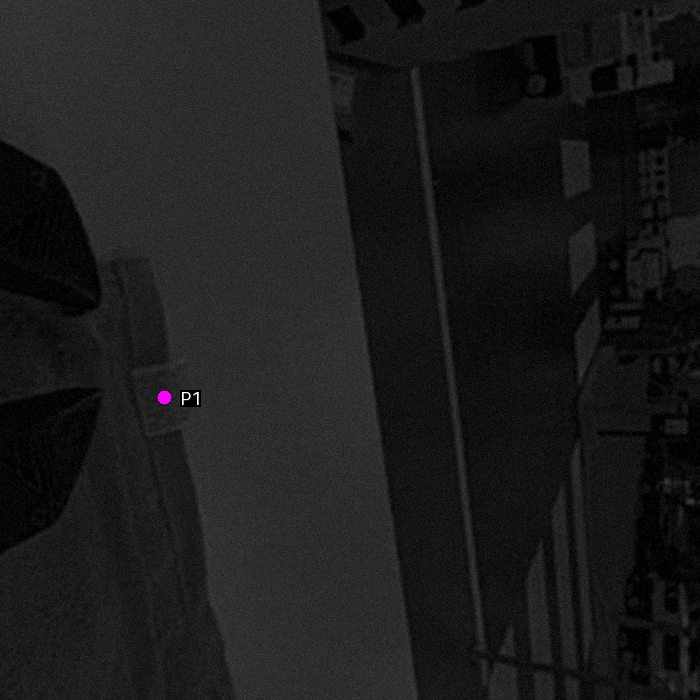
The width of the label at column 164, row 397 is 20 mm.
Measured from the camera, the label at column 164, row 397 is 244 mm away.
